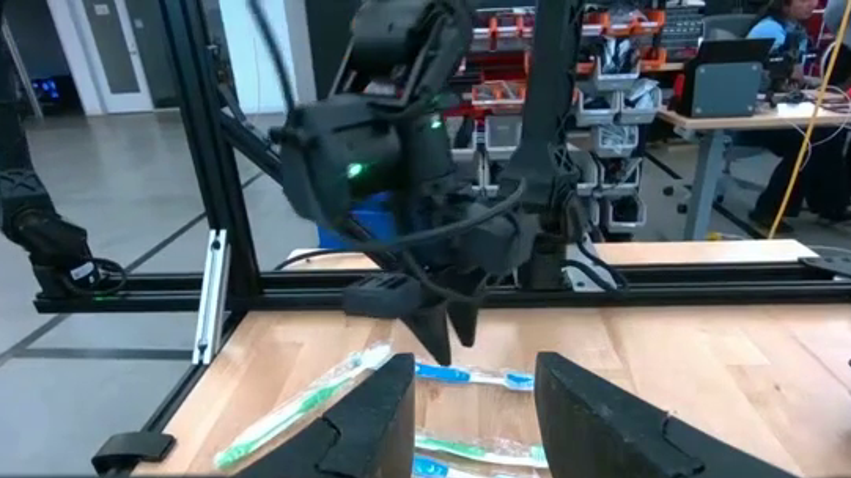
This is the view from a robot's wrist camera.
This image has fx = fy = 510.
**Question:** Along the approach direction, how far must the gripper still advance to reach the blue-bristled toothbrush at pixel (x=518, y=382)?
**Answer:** Approx. 12.2 inches.

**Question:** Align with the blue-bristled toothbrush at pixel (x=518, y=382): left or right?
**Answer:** Looks like right.

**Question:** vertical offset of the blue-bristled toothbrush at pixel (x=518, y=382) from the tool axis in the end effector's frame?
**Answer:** You'd move 7.6 inches down.

